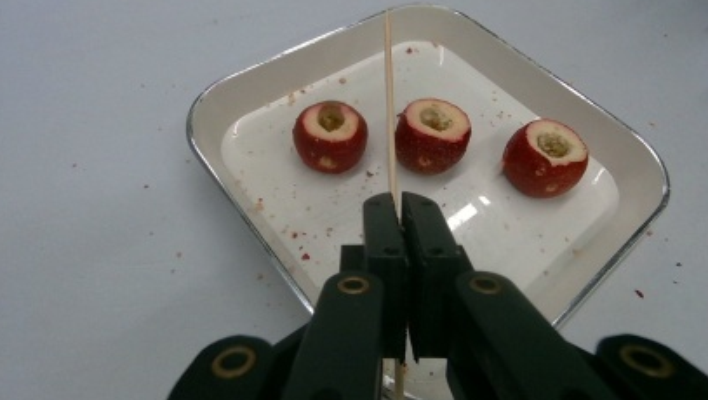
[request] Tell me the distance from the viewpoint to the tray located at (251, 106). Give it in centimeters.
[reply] 17.0
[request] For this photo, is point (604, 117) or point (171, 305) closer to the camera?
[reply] point (171, 305)
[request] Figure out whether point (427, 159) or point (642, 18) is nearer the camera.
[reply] point (427, 159)
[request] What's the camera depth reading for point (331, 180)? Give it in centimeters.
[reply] 15.3
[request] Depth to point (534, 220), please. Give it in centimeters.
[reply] 14.9
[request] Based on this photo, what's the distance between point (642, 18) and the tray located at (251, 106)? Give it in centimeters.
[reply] 25.5
